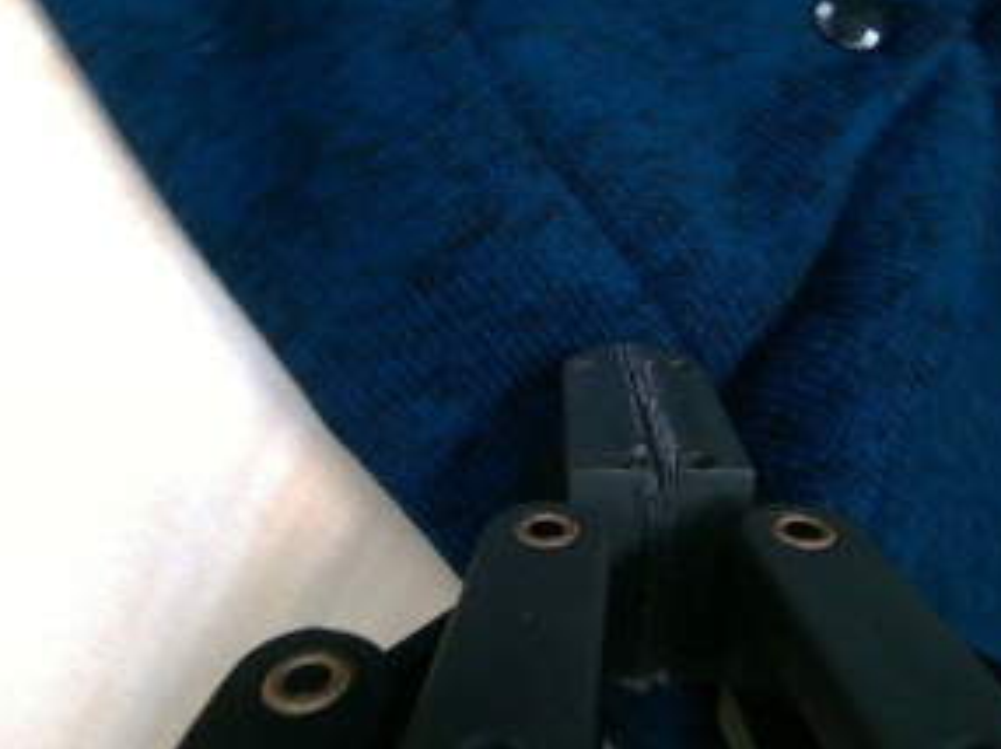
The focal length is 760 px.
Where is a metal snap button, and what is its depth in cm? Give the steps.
Location: (855, 15)
Edges: (813, 17), (890, 17)
Span in the image = 890 - 813 = 77 px
Actual span ≈ 1.5 cm
Distance = focal length * actual span / span in the image = 760 * 1.5 / 77 = 14.8 cm
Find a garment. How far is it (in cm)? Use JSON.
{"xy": [953, 292], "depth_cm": 11.7}
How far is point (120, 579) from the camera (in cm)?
11.4
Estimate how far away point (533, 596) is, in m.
0.062
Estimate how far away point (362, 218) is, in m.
0.104
